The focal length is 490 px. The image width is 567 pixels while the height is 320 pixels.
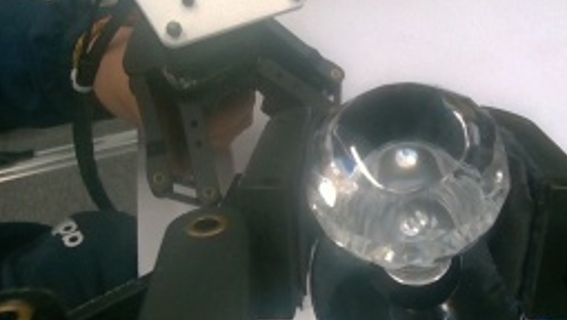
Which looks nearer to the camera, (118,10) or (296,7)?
(296,7)

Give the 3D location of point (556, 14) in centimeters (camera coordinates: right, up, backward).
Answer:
(26.7, 14.2, -43.1)

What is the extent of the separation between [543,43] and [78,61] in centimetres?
36.8

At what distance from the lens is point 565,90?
0.35m

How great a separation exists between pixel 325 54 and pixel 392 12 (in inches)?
3.80

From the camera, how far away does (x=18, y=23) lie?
30.5 cm

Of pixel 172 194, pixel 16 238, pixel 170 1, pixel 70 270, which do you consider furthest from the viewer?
pixel 16 238

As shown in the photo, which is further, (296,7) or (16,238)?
(16,238)

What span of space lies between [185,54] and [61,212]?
110.5cm

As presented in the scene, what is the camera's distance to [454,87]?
37.0 centimetres

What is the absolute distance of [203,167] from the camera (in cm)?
22.6

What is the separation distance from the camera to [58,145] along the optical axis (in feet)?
4.50

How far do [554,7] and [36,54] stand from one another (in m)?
0.44

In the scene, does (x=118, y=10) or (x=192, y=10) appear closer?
(x=192, y=10)

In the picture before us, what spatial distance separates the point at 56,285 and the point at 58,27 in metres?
0.16

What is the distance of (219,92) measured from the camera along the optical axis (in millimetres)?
239

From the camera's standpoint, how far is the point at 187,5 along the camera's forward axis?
182 millimetres

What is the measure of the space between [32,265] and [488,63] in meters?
0.37

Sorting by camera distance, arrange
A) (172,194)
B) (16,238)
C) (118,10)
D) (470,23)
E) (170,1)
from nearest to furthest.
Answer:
(170,1) < (172,194) < (118,10) < (16,238) < (470,23)

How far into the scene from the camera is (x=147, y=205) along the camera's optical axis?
32.5 cm

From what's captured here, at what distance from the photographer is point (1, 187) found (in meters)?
1.29

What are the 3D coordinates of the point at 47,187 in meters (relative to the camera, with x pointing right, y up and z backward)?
(-0.563, -0.065, -1.273)

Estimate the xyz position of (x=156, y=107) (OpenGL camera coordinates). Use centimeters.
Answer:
(-5.6, 2.4, -22.8)
